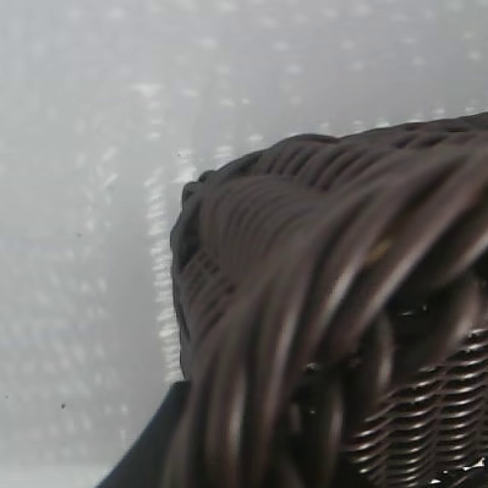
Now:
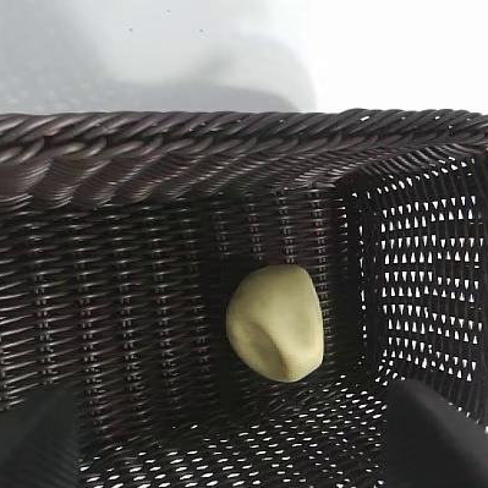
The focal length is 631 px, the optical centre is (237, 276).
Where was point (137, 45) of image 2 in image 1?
out of view
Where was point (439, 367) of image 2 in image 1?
out of view
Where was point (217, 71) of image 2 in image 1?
out of view
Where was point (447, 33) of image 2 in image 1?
out of view
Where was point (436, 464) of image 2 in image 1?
on the gripper
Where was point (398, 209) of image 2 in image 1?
out of view
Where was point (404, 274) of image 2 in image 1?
out of view
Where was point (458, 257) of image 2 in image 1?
out of view
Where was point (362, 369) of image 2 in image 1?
out of view
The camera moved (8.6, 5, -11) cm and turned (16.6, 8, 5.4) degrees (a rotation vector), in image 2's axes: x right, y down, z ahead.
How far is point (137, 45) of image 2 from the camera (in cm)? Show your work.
In image 1: out of view, so can't triangulate
Depth by eye ≈ 30.2 cm
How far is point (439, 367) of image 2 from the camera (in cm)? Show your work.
In image 1: out of view, so can't triangulate
Depth by eye ≈ 33.3 cm
